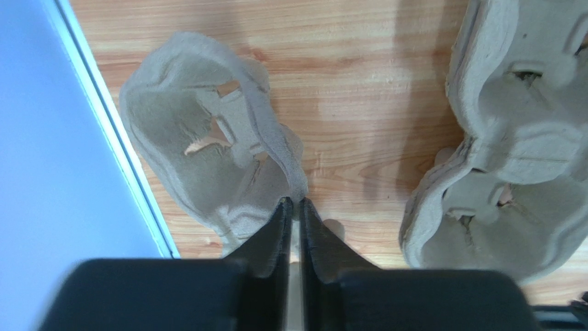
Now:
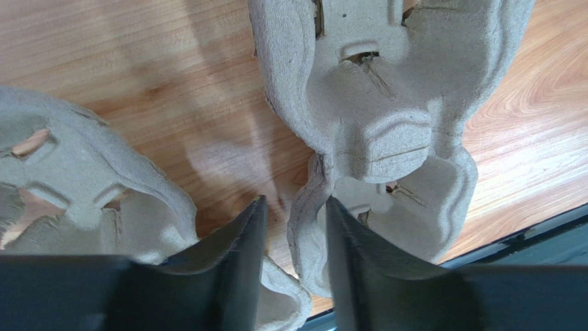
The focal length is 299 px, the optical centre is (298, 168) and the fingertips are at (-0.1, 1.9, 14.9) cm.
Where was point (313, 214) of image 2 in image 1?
[444, 187]
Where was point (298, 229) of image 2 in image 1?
[425, 196]
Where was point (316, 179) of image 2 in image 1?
[457, 159]
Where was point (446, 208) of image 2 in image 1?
[561, 231]
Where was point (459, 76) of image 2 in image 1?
out of view
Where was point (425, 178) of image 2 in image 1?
[546, 198]
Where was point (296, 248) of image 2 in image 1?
[415, 214]
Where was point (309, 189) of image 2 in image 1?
[448, 166]
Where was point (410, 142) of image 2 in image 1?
[555, 152]
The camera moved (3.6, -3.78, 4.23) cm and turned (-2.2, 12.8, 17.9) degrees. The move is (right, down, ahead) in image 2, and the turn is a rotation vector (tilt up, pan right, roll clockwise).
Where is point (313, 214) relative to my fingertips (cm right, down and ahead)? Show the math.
Same point in image 1: (444, 187)
Lens distortion: small
Without the rotation = (444, 187) rotated by (2.2, -12.8, -17.9) degrees = (366, 142)
Shift in y = 142 − 214 = -72 px
Pixels from centre = 142 − 168 = -26 px
Depth = (focal length × move down − pixels from centre × move ahead) ÷ shift = (299 × (-3.78) − (-26) × 4.23) ÷ (-72) = (-1130.22 − (-109.98)) ÷ (-72) = -1020.24 ÷ (-72) = 14.2 cm
Right of the camera = (x − centre x) × depth ÷ focal length = (313 − 298) × 14.2 ÷ 299 = 0.7 cm
Down from the camera = (y − centre y) × depth ÷ focal length = (214 − 168) × 14.2 ÷ 299 = 2.2 cm
From the fingertips = (right, down, depth) − fingertips = (0.7, 2.2, 14.2) − (-0.1, 1.9, 14.9) = (0.8, 0.3, -0.7) cm
Is that point where the fingertips would close? yes
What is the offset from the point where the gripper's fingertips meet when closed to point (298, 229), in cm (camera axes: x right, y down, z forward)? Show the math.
Same point in image 1: (425, 196)
Lens distortion: small
Without the rotation = (425, 196) rotated by (2.2, -12.8, -17.9) degrees = (353, 155)
Shift in y = 155 − 229 = -74 px
Pixels from centre = 155 − 168 = -13 px
Depth = (focal length × move down − pixels from centre × move ahead) ÷ shift = (299 × (-3.78) − (-13) × 4.23) ÷ (-74) = (-1130.22 − (-54.99)) ÷ (-74) = -1075.23 ÷ (-74) = 14.5 cm
Right of the camera = (x − centre x) × depth ÷ focal length = (298 − 298) × 14.5 ÷ 299 = 0.0 cm
Down from the camera = (y − centre y) × depth ÷ focal length = (229 − 168) × 14.5 ÷ 299 = 3.0 cm
From the fingertips = (right, down, depth) − fingertips = (0.0, 3.0, 14.5) − (-0.1, 1.9, 14.9) = (0.1, 1.1, -0.4) cm
Is that point where the fingertips would close? yes
